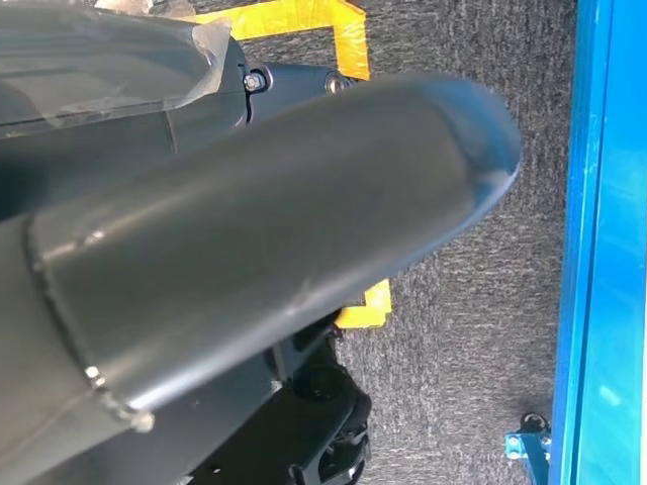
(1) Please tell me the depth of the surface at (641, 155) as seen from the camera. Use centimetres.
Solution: ~35.6 centimetres.
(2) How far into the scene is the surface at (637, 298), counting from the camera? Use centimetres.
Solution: ~39.7 centimetres.
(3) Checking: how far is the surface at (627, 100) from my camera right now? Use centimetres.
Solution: ~34.4 centimetres.
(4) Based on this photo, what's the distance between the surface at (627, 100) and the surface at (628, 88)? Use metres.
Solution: ~0.009 metres.
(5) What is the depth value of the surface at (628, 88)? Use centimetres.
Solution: ~34.2 centimetres.
